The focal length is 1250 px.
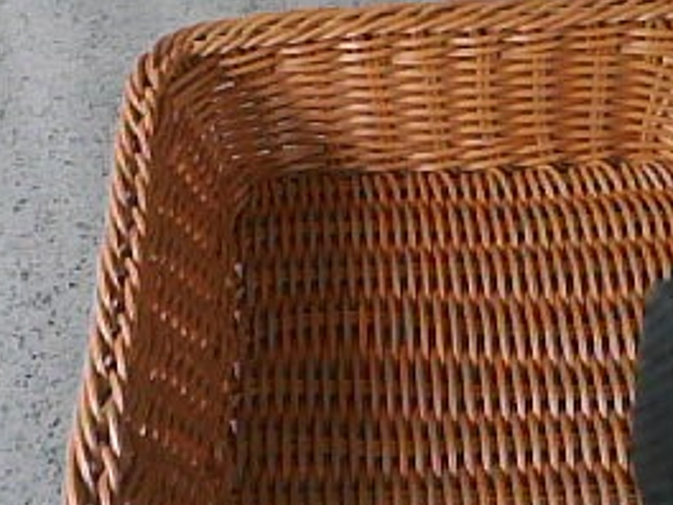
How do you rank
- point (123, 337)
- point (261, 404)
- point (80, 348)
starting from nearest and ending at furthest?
point (123, 337), point (261, 404), point (80, 348)

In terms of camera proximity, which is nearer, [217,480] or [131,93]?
[217,480]

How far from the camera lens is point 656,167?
0.481 meters

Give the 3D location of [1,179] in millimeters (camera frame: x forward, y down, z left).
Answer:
(514, -30, 138)

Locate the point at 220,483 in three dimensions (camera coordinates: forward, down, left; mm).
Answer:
(402, 70, 36)

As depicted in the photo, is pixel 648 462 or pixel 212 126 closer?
pixel 648 462

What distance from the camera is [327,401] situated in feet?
1.395

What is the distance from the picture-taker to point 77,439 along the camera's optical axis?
35.7 centimetres

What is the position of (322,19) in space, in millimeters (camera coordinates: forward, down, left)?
(466, -88, 5)

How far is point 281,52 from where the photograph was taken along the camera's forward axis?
1.526 ft

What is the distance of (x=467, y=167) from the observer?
488mm

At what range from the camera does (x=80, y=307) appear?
470 millimetres

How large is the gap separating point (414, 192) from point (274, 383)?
98mm

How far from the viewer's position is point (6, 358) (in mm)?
457

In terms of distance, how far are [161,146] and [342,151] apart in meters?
0.081

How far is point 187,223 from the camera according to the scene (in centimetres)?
44.2

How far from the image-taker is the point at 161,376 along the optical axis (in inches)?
15.36

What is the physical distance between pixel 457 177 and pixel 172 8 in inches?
7.03

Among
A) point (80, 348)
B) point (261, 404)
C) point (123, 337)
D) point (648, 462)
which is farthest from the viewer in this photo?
point (80, 348)

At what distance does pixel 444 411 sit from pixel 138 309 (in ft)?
0.352

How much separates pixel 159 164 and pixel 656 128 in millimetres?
191

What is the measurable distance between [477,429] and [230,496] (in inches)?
3.19

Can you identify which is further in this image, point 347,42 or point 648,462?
point 347,42
